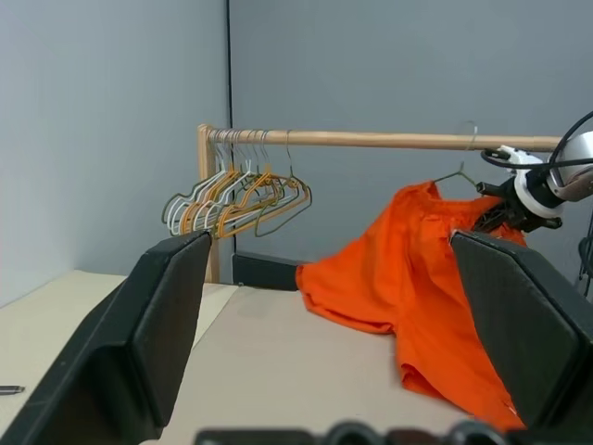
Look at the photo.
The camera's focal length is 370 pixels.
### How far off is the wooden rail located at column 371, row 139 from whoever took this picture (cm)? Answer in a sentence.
The z-distance from the camera to the wooden rail located at column 371, row 139 is 65 centimetres.

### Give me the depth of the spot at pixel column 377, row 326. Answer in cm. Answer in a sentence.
The camera sees the spot at pixel column 377, row 326 at a depth of 59 centimetres.

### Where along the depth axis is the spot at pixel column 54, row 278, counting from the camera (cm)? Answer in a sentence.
The depth of the spot at pixel column 54, row 278 is 74 centimetres.

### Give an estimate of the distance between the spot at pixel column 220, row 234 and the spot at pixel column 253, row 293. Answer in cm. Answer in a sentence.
The real-world distance between the spot at pixel column 220, row 234 and the spot at pixel column 253, row 293 is approximately 16 centimetres.

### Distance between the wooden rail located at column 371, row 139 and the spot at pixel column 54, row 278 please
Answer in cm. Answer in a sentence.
Going straight from the wooden rail located at column 371, row 139 to the spot at pixel column 54, row 278 covers 69 centimetres.

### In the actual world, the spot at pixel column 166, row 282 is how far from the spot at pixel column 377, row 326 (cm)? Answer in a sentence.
distance from the spot at pixel column 166, row 282 to the spot at pixel column 377, row 326 is roughly 57 centimetres

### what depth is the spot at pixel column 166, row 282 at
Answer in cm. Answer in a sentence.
In this image, the depth of the spot at pixel column 166, row 282 is roughly 7 centimetres.

